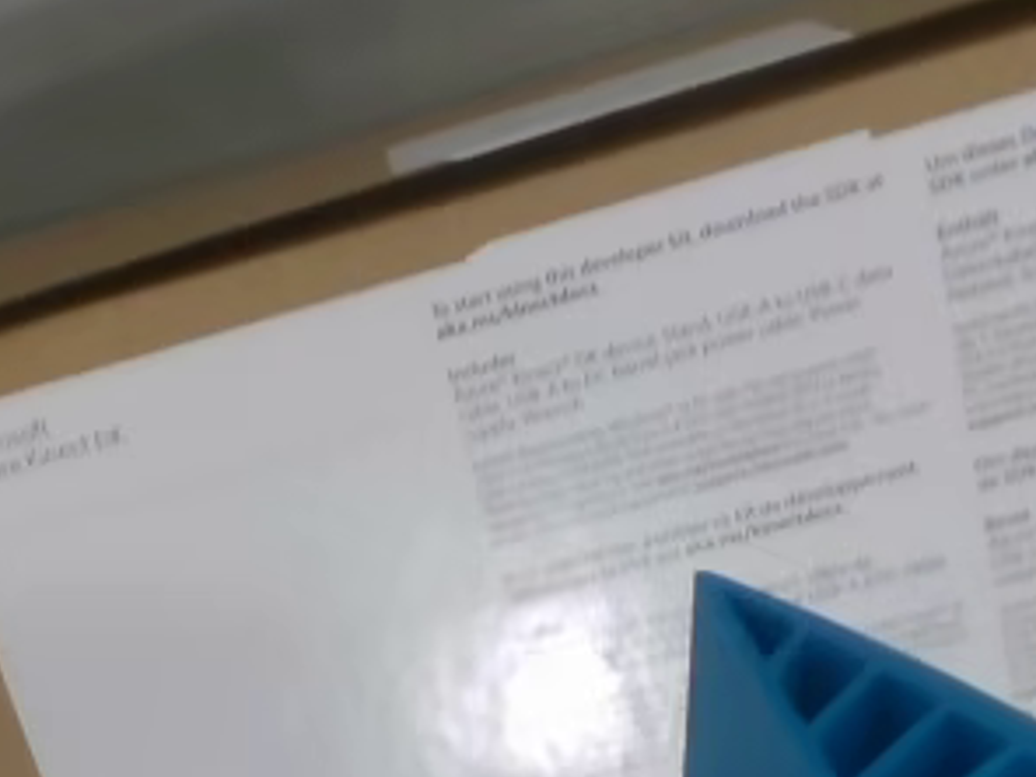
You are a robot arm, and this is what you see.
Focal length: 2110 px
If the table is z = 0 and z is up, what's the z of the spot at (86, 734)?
6.3 centimeters.
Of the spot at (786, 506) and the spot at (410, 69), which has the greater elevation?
The spot at (786, 506).
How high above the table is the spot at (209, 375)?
6.1 centimeters.
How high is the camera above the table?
39.0 centimeters.
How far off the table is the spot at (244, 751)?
6.3 centimeters.
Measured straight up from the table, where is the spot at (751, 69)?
5.8 centimeters.
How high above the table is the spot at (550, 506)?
6.2 centimeters.
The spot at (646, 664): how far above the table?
6.3 centimeters.
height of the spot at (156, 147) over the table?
0.0 centimeters.
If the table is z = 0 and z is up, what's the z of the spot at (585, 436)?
6.2 centimeters.
